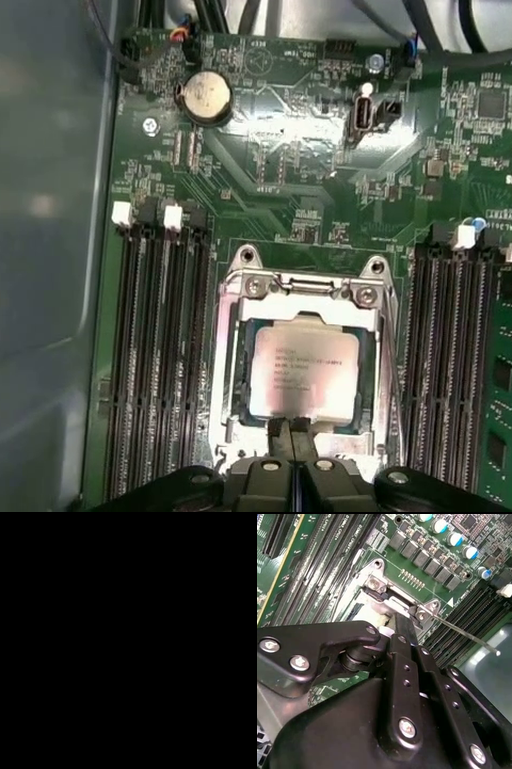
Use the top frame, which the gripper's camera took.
Say how far the cpu at (303, 372) is from the green motherboard at (277, 161).

The estimated distance from the green motherboard at (277, 161) to the cpu at (303, 372) is 9.0 cm.

At what distance from the camera does the cpu at (303, 372) appear?

Judging by eye, the cpu at (303, 372) is 17.3 cm from the camera.

From this vantage point, how far off is the green motherboard at (277, 161)?

In this image, the depth of the green motherboard at (277, 161) is roughly 18.4 cm.

The spot at pixel (505, 302) vs the spot at pixel (10, 348): is the first one farther from the camera? Return a boolean.

true

